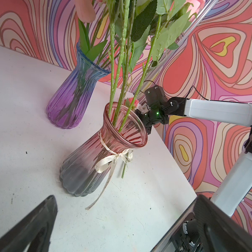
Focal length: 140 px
**The cream ribbon located at x=112, y=161: still ahead of the fingertips after they advance 9.7 cm in the direction they face?**
Yes.

**How far to the left or right of where the gripper is pointing is the cream ribbon located at x=112, y=161? Reply in plain English.**
2.3 cm left to line up with the cream ribbon located at x=112, y=161.

